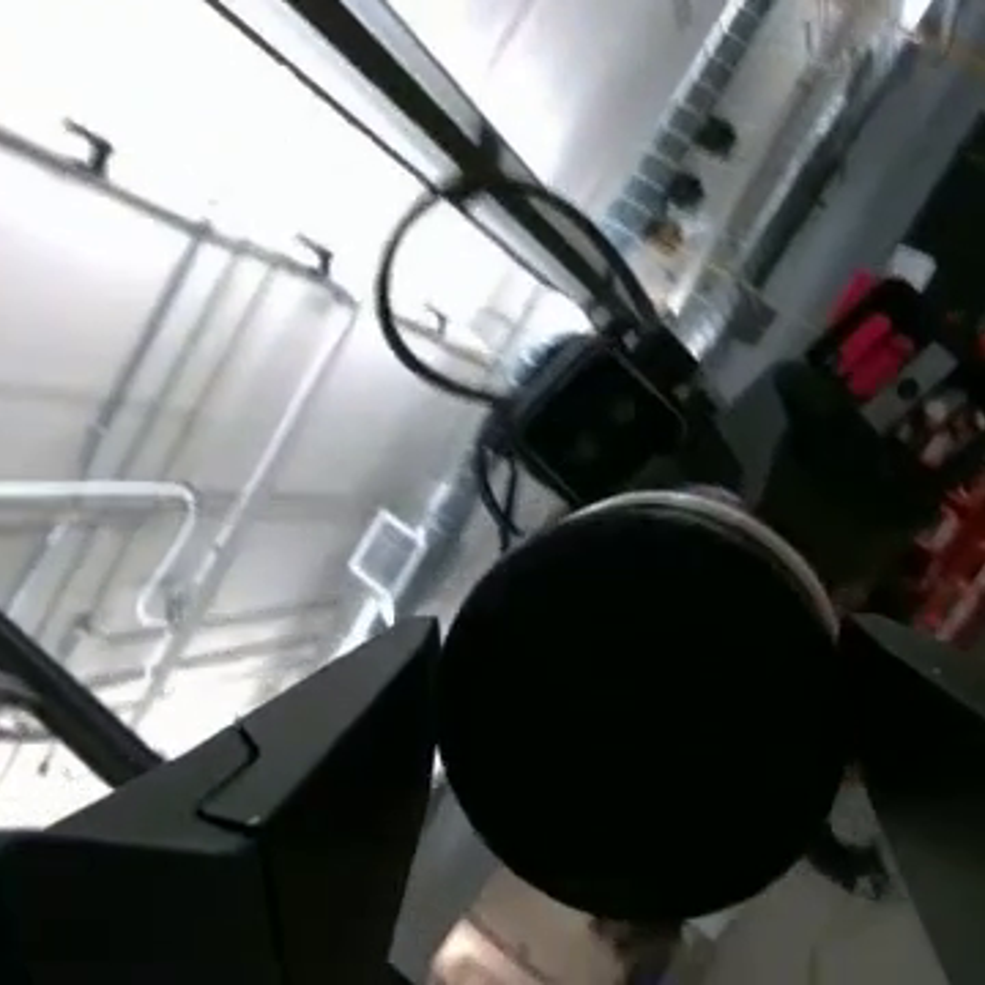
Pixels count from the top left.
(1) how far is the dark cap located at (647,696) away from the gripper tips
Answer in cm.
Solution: From the end effector fingertips to the dark cap located at (647,696) it is 1.9 centimeters.
